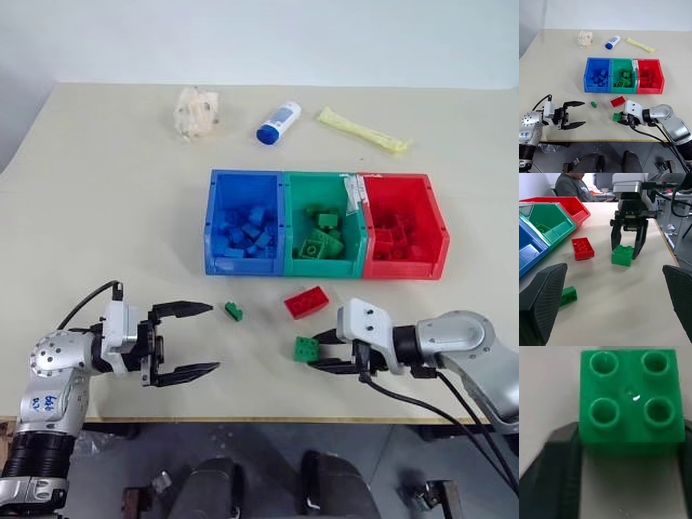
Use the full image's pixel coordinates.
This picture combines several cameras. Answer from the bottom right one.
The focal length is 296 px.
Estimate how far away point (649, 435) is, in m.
0.08
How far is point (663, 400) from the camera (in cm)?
8.4
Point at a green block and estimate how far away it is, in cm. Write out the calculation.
Location: (632, 396)
Edges: (632, 349), (632, 453)
Span in pixels = 453 - 349 = 104 px
Physical span ≈ 3.2 cm
Depth = focal length · physical span / span in pixels = 296 · 3.2 / 104 = 9.1 cm
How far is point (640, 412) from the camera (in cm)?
8.5
